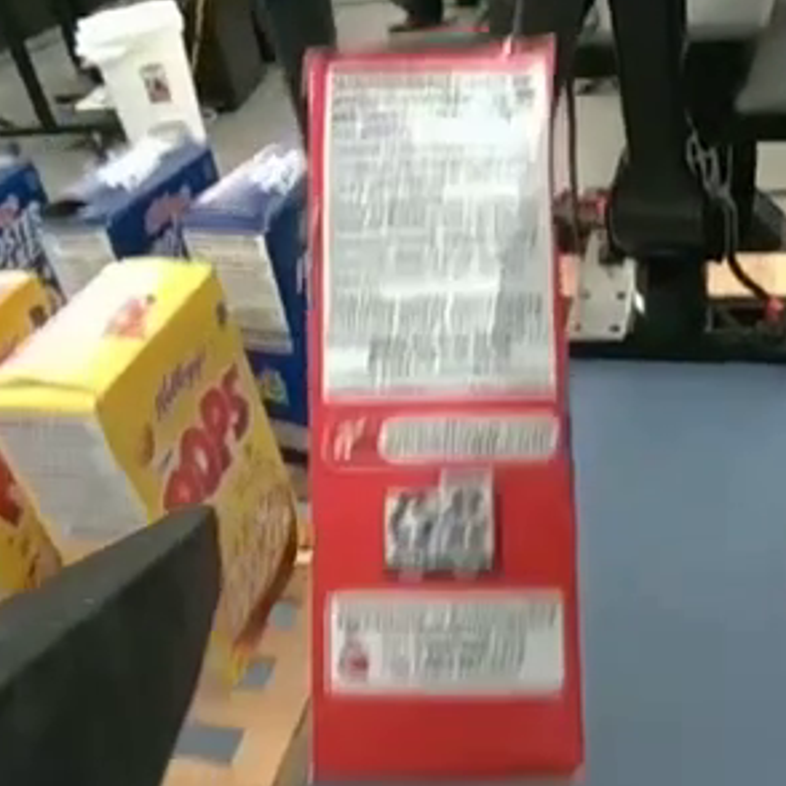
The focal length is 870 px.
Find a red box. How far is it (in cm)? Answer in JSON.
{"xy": [445, 589], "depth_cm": 12.9}
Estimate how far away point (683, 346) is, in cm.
68.3
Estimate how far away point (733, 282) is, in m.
0.74
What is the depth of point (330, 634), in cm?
13.1
